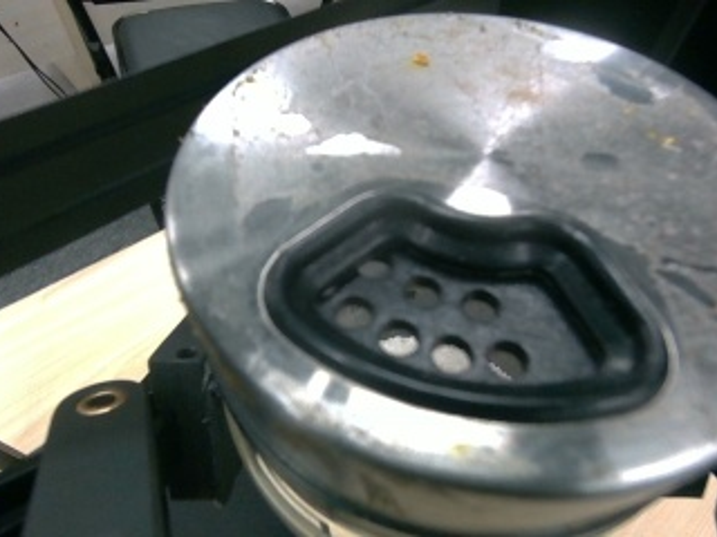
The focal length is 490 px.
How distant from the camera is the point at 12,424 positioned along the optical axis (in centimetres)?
33.5

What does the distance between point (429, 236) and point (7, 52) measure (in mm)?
1978

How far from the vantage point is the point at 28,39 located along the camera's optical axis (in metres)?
1.57

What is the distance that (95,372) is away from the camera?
0.36 metres

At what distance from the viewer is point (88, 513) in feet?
0.20

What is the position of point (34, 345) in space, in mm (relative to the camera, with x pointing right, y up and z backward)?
(-245, -59, -373)

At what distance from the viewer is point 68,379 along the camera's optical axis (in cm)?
35.7

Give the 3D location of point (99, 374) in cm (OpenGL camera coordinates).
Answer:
(-18.9, -7.8, -35.9)

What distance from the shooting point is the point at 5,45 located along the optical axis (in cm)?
154.9

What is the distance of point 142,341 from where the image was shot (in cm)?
37.8

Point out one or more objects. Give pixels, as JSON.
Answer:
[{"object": "shaker jar", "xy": [498, 269]}]

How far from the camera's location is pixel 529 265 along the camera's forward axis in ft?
0.24
